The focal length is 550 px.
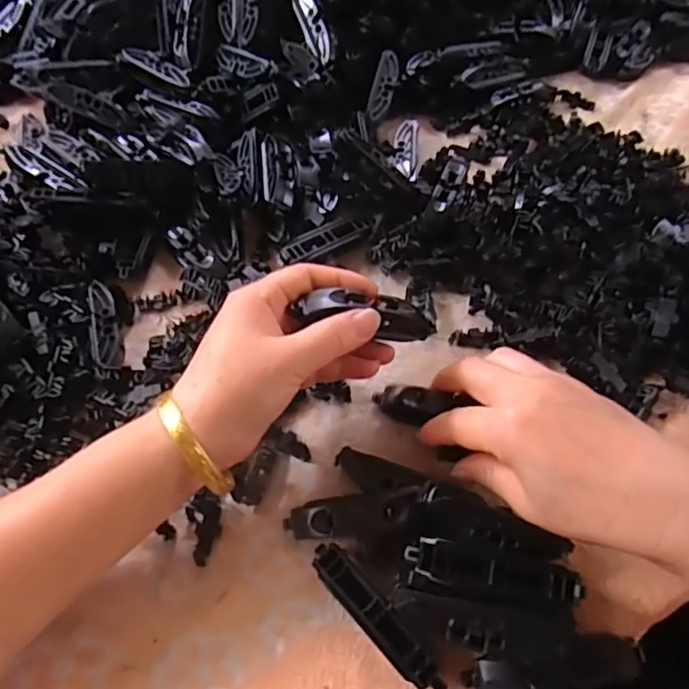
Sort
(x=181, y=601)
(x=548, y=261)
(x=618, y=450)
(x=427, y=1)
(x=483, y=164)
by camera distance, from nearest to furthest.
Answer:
(x=618, y=450) < (x=181, y=601) < (x=548, y=261) < (x=483, y=164) < (x=427, y=1)

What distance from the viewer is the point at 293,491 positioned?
31.1 cm

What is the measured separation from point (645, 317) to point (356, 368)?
0.18 m

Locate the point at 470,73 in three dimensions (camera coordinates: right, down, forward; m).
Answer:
(0.105, -0.227, 0.462)

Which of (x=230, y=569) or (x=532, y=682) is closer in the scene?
(x=532, y=682)

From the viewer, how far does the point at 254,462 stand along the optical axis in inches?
12.49

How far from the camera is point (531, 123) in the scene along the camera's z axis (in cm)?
45.0

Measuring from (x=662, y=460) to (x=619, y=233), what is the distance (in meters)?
0.19

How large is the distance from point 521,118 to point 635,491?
1.104ft

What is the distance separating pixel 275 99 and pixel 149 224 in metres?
0.14

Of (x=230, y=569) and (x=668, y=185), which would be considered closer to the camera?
(x=230, y=569)

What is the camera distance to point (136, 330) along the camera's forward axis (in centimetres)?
37.2

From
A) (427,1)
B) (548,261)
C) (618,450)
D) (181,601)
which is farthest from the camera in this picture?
(427,1)

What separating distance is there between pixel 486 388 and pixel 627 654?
136mm

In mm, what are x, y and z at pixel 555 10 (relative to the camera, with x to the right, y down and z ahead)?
(186, -294, 487)

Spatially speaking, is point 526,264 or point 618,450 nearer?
point 618,450

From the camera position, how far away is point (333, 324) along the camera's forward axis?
270mm

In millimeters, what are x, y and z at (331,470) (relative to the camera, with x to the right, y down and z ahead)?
(-7, 72, 316)

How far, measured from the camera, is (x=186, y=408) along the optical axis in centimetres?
24.5

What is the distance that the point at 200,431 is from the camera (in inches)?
9.52

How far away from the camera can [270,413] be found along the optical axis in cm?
25.5

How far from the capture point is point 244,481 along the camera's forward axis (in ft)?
1.03

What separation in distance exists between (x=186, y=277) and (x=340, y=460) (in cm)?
16.9
